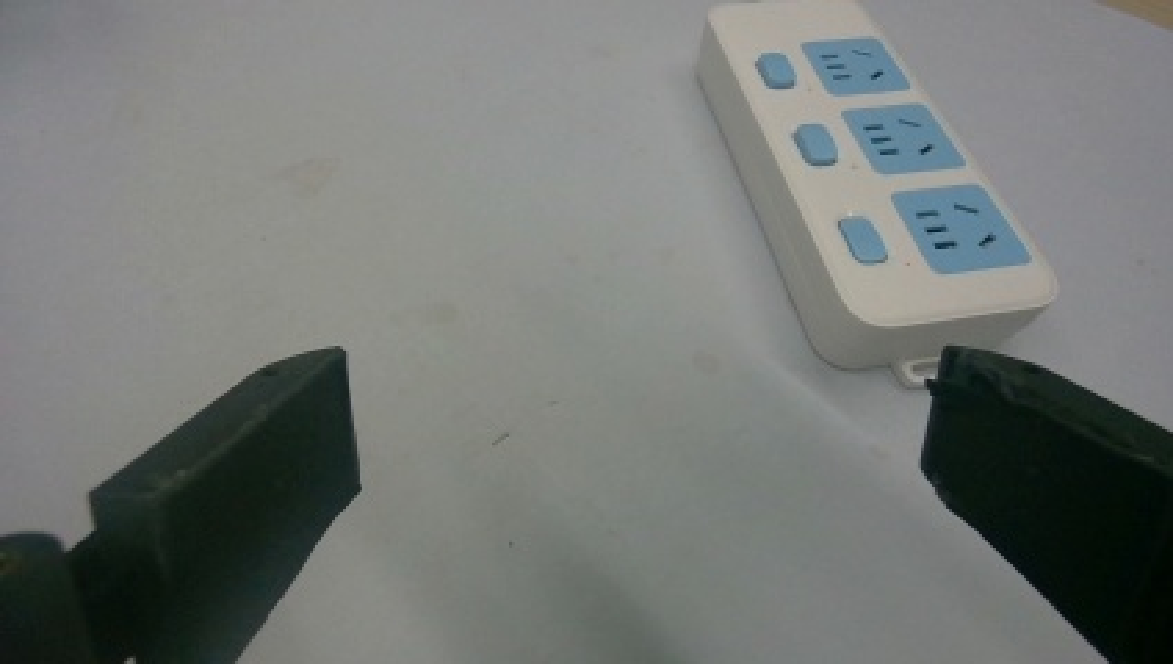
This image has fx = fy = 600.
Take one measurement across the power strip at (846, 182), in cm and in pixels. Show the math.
Real size ≈ 7.9 cm
Edges: (767, 240), (940, 115)
Size in the image = √((940 − 767)² + (240 − 115)²) = 213 px
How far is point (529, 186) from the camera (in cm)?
23.7
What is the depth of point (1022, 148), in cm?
25.7
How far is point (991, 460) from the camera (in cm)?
8.0
